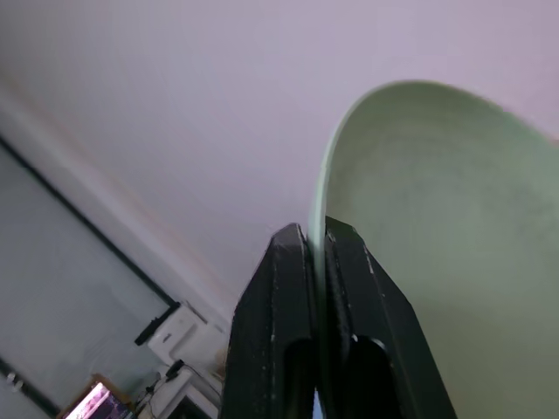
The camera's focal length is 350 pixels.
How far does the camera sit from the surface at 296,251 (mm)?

Roughly 73 millimeters.

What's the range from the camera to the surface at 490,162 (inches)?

6.5 inches or so.

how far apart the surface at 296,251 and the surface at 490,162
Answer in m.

I'd say 0.139 meters.

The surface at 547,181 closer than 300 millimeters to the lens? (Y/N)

Y

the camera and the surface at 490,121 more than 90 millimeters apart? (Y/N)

Y

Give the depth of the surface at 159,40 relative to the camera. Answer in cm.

That's 83.1 centimeters.

